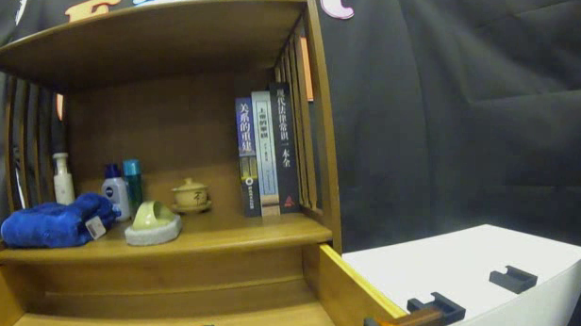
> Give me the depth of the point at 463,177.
approx. 111.7 cm
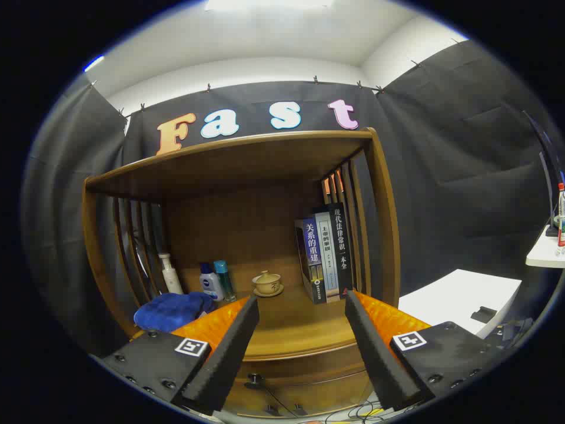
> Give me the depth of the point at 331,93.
approx. 108.9 cm
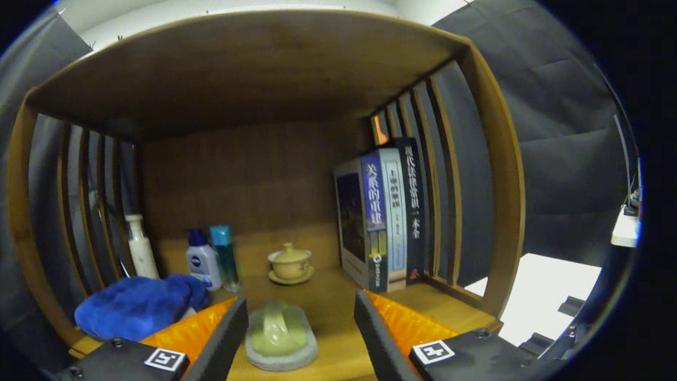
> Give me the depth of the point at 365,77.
approx. 33.0 cm
